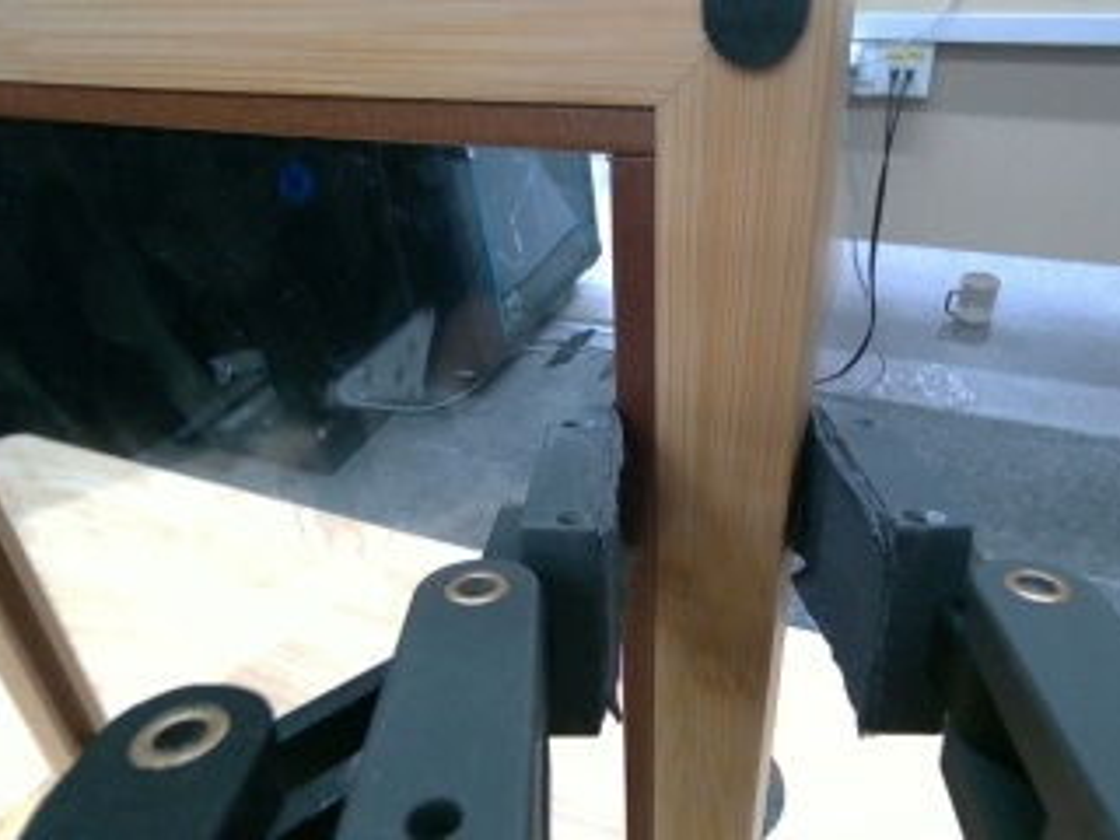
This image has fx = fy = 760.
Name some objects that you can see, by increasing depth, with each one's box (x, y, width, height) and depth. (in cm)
- white power outlet: [850, 42, 84, 56]; 123.1 cm
- black power cord: [816, 70, 98, 315]; 123.2 cm
- white mug: [945, 273, 56, 53]; 175.1 cm

